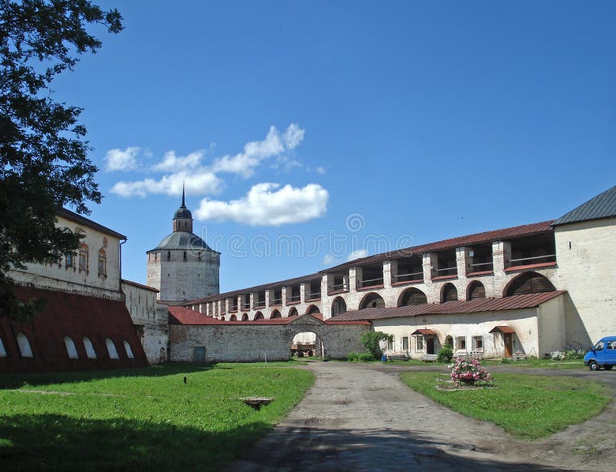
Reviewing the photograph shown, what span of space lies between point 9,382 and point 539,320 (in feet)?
92.4

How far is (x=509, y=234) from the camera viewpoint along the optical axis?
41.0 metres

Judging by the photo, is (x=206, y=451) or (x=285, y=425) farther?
(x=285, y=425)

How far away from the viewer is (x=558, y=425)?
11.8m

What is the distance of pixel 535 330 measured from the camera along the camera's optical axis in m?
35.7

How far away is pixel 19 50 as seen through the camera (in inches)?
374

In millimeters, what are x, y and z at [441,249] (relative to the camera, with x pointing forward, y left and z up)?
(45660, -9920, -971)

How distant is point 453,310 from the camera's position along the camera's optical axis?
137ft

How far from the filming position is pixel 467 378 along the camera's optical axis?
62.6 ft

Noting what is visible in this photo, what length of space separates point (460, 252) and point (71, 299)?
26.9 m

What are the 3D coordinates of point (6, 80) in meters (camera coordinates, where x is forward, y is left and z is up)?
(9.21, 4.53, 2.33)

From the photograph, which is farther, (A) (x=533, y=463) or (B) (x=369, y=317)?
(B) (x=369, y=317)

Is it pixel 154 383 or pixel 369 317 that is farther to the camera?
pixel 369 317

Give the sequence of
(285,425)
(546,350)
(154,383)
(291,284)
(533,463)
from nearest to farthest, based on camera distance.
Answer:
1. (533,463)
2. (285,425)
3. (154,383)
4. (546,350)
5. (291,284)

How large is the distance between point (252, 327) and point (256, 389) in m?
25.4

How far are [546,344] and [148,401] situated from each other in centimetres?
2767

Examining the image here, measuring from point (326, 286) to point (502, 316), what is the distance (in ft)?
74.4

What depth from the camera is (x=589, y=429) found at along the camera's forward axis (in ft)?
37.5

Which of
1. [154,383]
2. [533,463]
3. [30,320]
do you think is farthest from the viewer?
[154,383]

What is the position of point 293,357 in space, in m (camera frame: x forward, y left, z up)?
(50.87, 1.18, -10.04)

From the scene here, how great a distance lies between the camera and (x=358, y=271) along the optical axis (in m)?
54.6

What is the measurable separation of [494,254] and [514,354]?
782 centimetres

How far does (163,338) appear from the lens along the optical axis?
132ft
